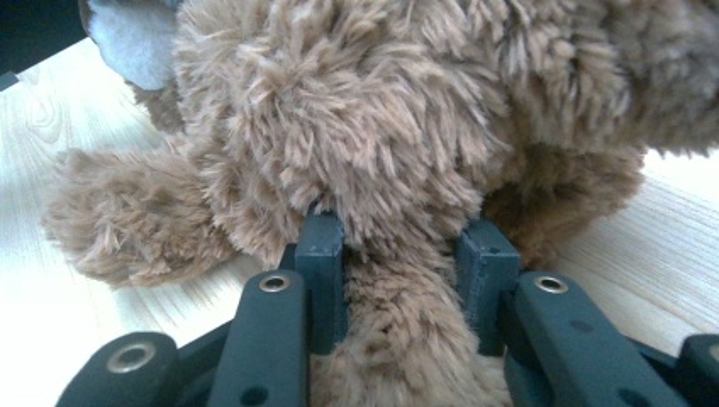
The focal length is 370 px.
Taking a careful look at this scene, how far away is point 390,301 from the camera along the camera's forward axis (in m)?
0.080

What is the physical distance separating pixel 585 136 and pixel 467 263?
0.116ft

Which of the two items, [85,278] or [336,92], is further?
[85,278]

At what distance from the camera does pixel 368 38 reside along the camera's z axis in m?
0.077

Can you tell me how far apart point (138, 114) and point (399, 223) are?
265mm

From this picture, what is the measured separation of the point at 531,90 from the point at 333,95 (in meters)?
0.040

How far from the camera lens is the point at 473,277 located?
7.6cm

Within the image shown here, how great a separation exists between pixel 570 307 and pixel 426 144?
4.0 centimetres

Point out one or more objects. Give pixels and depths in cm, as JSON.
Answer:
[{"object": "brown plush bear", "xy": [356, 111], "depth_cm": 7.7}]

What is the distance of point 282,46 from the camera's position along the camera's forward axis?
8.2 centimetres

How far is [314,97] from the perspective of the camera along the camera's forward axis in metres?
0.079

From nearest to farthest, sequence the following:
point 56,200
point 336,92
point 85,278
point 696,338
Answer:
point 696,338 → point 336,92 → point 56,200 → point 85,278

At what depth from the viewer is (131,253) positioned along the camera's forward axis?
0.408 ft

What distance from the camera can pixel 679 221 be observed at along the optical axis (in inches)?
4.95

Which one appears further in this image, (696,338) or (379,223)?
(379,223)

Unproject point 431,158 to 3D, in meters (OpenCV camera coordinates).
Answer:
(0.016, -0.010, 0.079)

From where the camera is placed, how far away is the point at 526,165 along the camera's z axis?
0.089 meters

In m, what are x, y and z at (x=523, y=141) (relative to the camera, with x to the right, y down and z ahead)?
(0.037, -0.014, 0.083)
